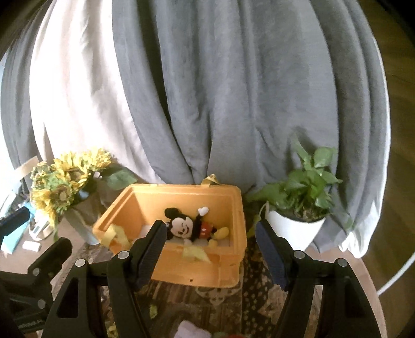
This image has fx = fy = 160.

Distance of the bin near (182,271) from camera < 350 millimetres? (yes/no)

yes

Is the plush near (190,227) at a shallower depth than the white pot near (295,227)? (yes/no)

no

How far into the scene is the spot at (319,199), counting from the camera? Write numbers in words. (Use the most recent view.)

two hundred seventeen millimetres

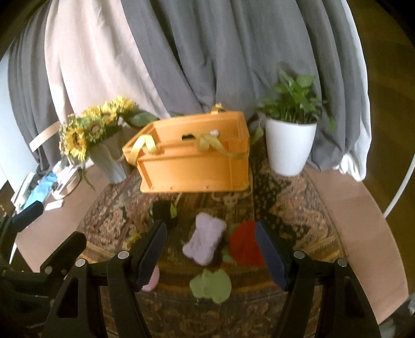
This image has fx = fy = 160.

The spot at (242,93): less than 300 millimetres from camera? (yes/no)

no

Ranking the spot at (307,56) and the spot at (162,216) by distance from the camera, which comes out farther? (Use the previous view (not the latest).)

the spot at (162,216)

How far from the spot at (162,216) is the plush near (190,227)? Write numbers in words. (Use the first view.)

ninety-three millimetres

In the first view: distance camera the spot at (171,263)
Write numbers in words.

two hundred fifty-seven millimetres

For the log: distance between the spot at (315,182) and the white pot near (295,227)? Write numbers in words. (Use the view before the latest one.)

ninety-one millimetres

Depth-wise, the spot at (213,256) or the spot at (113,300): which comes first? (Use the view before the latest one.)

the spot at (113,300)

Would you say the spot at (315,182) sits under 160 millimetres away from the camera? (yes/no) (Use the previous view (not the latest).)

no

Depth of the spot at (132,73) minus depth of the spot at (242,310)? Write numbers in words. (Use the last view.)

two hundred seventy-seven millimetres

